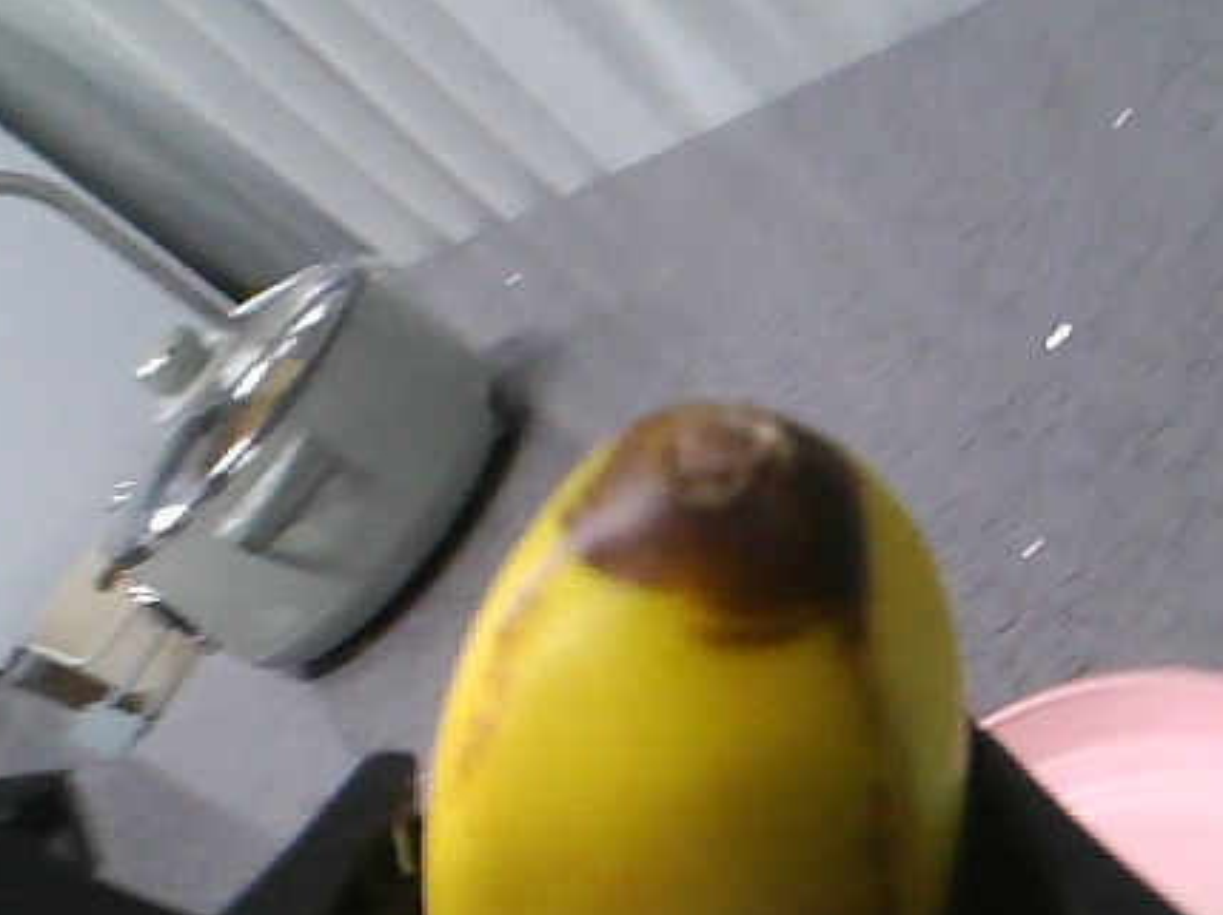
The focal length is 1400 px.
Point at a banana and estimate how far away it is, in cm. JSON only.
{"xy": [694, 756], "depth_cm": 8.2}
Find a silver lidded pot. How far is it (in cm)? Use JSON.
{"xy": [292, 483], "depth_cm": 78.5}
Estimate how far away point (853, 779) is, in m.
0.085
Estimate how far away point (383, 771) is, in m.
0.108
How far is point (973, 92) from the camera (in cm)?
71.8
